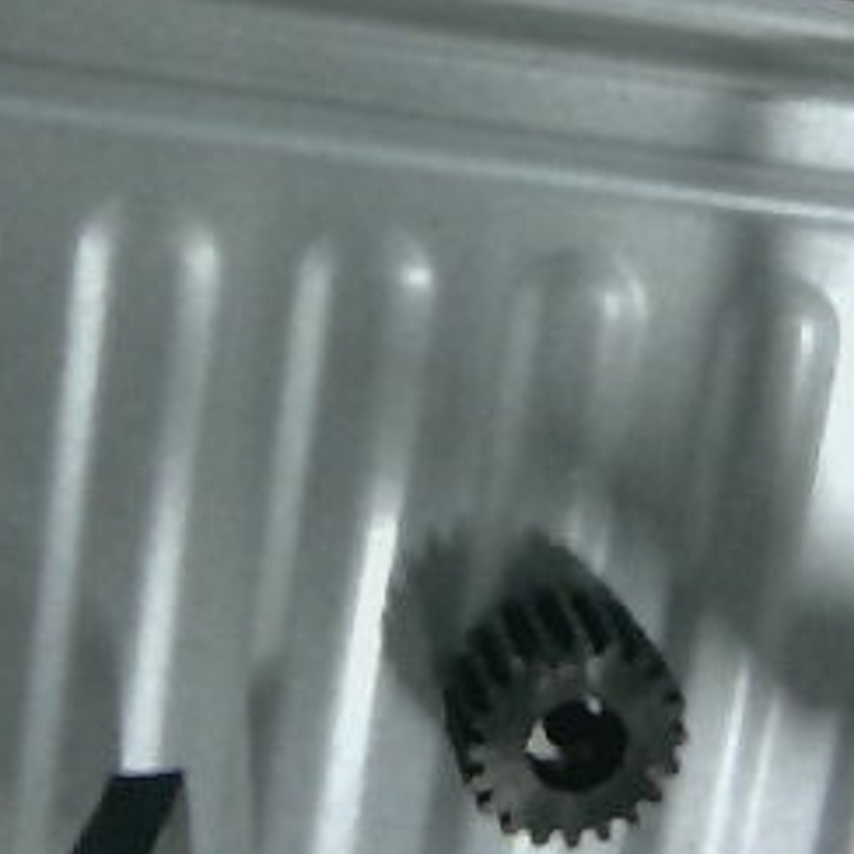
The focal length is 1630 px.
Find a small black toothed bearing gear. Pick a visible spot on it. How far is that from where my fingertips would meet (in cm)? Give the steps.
Where the fingertips would meet: pixel (592, 827), depth ≈ 16.0 cm
Small black toothed bearing gear: pixel (561, 705), depth ≈ 15.6 cm
Forward = object depth − fingertip depth = 15.6 − 16.0 = -0.4 cm
Right of the fingertips ≈ -0.3 cm
Down from the fingertips ≈ -1.3 cm
Distance = √(forward² + right² + down²) = √((-0.4)² + (-0.3)² + (-1.3)²) = 1.4 cm
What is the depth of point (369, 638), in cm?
16.4
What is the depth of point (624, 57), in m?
0.16
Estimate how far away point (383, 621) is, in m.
0.16
